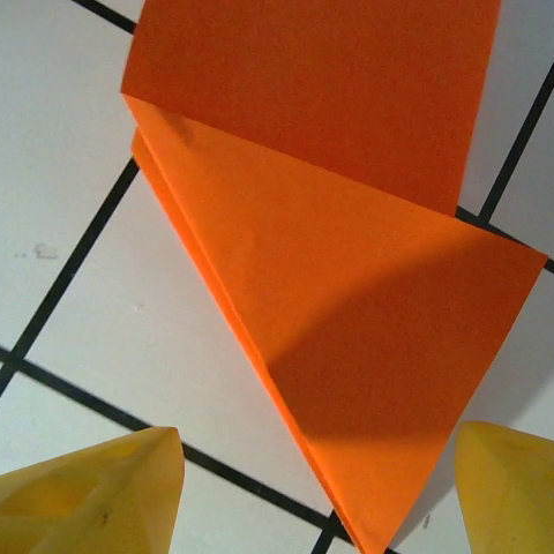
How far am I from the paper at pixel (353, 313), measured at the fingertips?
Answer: 0.037 m
